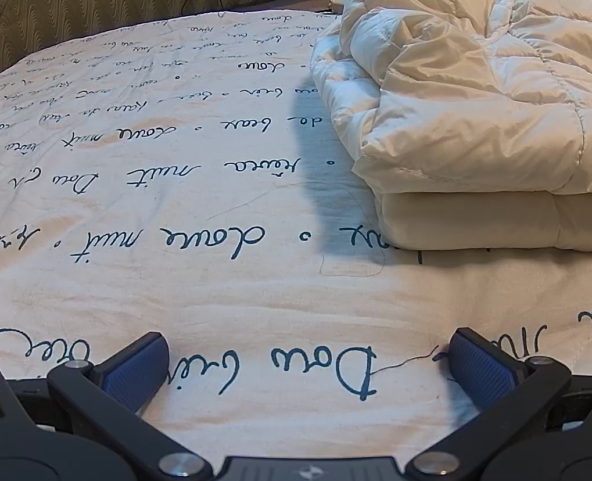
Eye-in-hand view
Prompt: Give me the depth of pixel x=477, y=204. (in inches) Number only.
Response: 6.3

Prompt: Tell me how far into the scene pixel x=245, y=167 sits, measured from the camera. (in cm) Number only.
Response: 24.2

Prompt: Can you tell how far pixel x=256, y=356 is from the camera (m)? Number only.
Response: 0.142

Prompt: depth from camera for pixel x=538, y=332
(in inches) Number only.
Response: 5.5

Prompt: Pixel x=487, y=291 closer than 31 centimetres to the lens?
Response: Yes

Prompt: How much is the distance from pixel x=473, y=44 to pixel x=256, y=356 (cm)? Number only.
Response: 16.7

